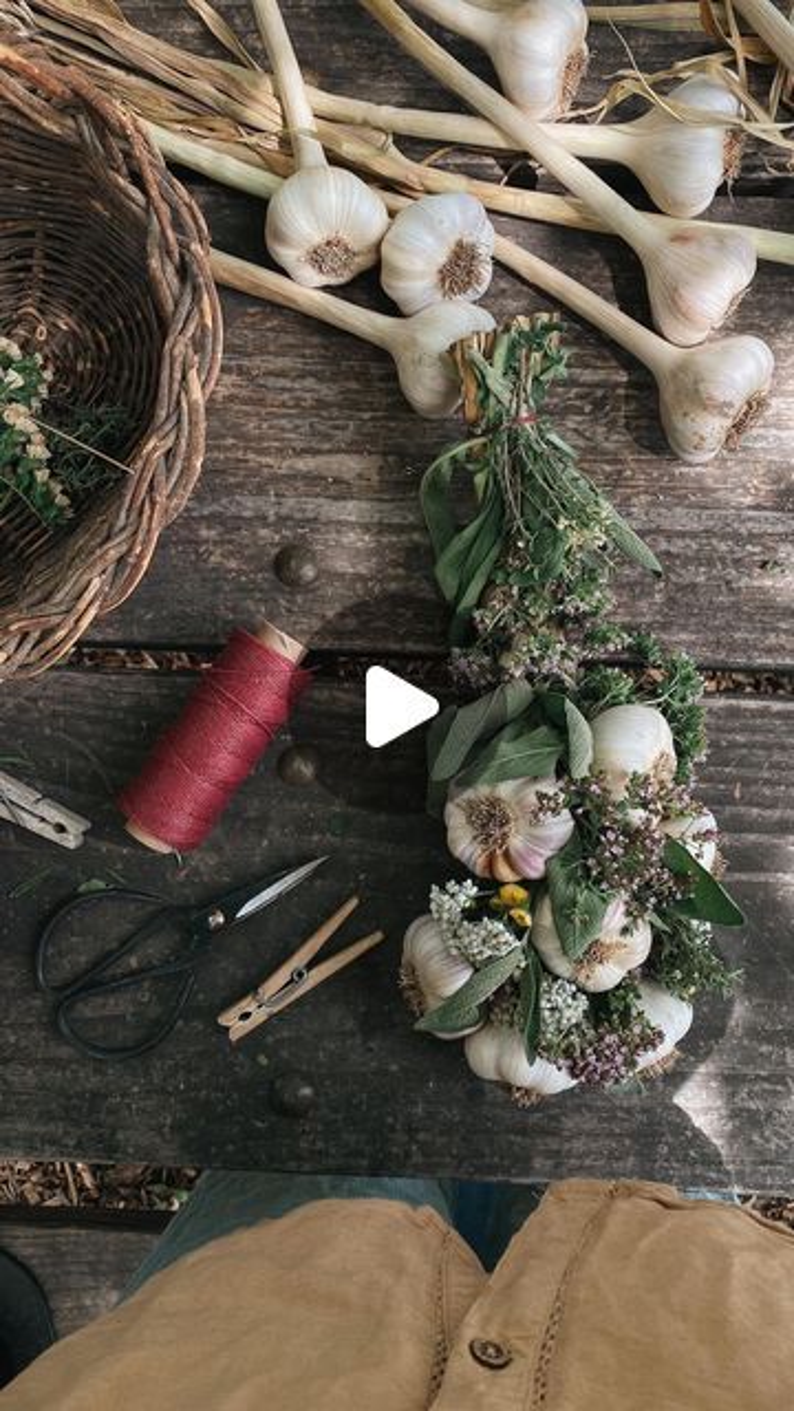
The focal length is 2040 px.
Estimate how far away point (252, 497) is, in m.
0.90
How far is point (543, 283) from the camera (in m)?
0.89
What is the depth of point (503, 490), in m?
0.84
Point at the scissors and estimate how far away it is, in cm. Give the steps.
Location: (148, 975)
Edges: (54, 1010), (325, 858)
Apparent span = √((325 − 54)² + (1010 − 858)²) = 311 px
Physical span ≈ 13.6 cm
Distance from the camera = focal length × physical span / apparent span = 2040 × 13.6 / 311 = 89.2 cm
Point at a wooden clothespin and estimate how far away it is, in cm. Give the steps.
Location: (296, 975)
Edges: (226, 1028), (380, 931)
Apparent span = √((380 − 226)² + (1028 − 931)²) = 182 px
Physical span ≈ 7.9 cm
Distance from the camera = focal length × physical span / apparent span = 2040 × 7.9 / 182 = 88.5 cm
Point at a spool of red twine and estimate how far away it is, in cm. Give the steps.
Location: (215, 741)
Edges: (144, 843), (287, 638)
Apparent span = √((287 − 144)² + (843 − 638)²) = 250 px
Physical span ≈ 10.6 cm
Distance from the camera = focal length × physical span / apparent span = 2040 × 10.6 / 250 = 86.5 cm
